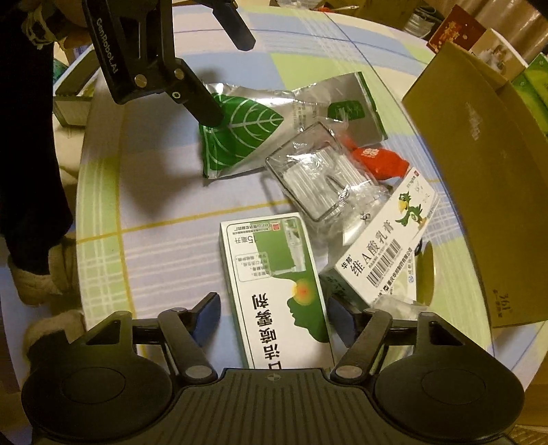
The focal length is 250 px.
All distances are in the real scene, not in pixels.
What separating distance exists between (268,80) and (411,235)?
0.704 ft

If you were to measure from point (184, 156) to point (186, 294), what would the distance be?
10.9cm

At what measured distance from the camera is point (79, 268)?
14.9cm

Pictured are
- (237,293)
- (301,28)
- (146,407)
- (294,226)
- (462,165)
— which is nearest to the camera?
(146,407)

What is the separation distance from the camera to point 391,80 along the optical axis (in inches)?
11.99

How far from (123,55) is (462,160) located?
321mm

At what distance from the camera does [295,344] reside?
0.145 meters

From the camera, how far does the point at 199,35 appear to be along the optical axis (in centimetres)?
25.4

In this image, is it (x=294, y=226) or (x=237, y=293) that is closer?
(x=237, y=293)

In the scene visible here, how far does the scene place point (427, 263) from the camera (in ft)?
0.645

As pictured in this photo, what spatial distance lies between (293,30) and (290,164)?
0.288m

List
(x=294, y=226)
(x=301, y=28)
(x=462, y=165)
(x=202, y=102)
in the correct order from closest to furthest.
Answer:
(x=202, y=102) < (x=294, y=226) < (x=462, y=165) < (x=301, y=28)

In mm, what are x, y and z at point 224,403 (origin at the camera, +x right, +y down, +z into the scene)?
(-10, 36, 47)

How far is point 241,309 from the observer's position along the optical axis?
0.146 m

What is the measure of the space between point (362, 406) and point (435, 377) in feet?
0.070

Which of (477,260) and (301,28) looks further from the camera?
(301,28)

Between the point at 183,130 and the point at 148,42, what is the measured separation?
4.93 inches

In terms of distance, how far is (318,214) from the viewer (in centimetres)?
17.6

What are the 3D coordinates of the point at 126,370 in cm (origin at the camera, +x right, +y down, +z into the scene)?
(-3.8, 3.4, 5.1)

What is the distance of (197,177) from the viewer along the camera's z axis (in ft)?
0.622

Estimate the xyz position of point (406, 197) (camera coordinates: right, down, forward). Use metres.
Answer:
(0.096, -0.029, 0.166)

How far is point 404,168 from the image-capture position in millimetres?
192

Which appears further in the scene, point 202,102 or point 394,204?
point 394,204
